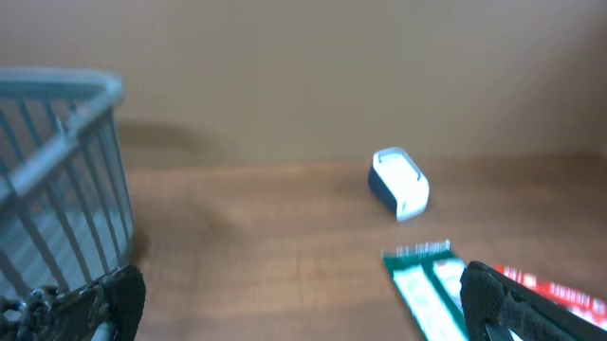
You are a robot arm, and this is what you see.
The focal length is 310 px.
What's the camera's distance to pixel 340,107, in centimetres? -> 70.4
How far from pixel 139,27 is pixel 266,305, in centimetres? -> 52.8
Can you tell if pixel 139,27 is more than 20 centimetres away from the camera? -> Yes
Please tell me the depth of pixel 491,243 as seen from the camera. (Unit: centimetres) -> 58.3
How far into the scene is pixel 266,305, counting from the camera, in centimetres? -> 46.2
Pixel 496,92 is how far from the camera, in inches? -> 28.9
